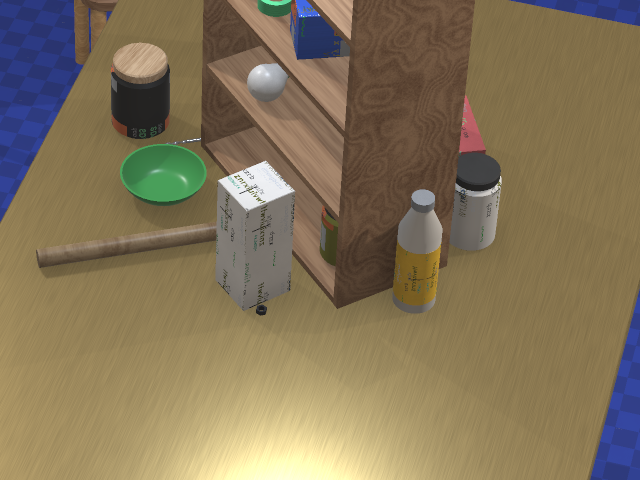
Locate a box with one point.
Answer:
(254, 235)

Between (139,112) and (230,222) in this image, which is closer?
(230,222)

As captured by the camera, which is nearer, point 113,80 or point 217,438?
point 217,438

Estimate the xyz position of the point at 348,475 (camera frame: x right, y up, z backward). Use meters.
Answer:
(0.035, -0.289, -3.262)

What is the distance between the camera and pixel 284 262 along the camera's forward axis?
344.9cm

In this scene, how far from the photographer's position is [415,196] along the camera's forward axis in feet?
11.06

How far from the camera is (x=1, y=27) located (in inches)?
209.76

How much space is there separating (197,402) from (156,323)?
0.15 metres

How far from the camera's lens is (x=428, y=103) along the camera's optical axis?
130.36 inches

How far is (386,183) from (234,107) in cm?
38.1

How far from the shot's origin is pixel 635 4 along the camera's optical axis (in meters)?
5.47

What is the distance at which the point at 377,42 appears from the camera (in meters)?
3.19

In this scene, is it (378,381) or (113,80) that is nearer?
(378,381)

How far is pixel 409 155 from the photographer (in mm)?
3355

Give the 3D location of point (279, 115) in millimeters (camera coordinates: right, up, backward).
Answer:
(-53, 164, -3515)

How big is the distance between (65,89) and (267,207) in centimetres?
190.3

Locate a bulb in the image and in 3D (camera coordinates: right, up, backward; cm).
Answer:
(267, 82), at (-6.9, 20.7, -349.8)

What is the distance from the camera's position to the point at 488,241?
3559 mm

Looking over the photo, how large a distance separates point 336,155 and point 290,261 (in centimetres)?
15.0
